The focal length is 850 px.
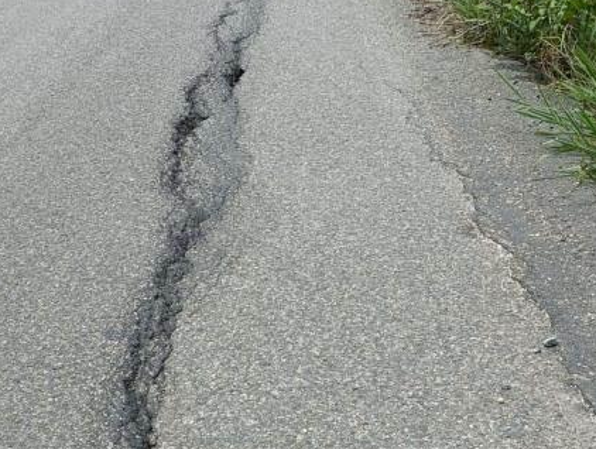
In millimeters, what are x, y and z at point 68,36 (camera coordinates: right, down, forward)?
(-1536, -1261, 5528)

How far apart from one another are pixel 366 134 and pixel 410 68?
36.3 inches

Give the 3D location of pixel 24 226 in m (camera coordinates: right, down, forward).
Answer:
(-0.99, 0.01, 3.02)

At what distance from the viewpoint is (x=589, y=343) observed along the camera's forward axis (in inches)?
87.1

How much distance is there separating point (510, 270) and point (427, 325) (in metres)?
0.38

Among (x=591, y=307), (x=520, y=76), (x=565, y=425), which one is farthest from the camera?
(x=520, y=76)

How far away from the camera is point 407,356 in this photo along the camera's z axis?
2209 mm

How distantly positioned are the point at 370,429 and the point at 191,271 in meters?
0.92

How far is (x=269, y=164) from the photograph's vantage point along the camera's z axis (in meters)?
3.39

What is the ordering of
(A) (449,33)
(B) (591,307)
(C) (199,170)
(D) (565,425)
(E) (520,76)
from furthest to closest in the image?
(A) (449,33)
(E) (520,76)
(C) (199,170)
(B) (591,307)
(D) (565,425)

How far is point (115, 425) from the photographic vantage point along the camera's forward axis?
2.03m

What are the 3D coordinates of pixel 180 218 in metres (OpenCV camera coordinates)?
(-0.42, -0.02, 3.01)

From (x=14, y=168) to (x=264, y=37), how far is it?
2.10m

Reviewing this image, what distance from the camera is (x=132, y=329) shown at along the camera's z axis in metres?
2.39

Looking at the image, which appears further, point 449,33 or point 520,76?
point 449,33

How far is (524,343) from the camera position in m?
2.23

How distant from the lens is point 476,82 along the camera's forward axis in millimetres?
4102

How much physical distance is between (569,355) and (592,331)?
0.42ft

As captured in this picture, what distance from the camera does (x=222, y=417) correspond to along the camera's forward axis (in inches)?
80.3

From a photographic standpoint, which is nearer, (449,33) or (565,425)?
(565,425)

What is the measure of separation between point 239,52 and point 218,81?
0.53m

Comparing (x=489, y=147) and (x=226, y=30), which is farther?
(x=226, y=30)

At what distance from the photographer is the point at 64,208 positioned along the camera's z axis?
10.3 feet
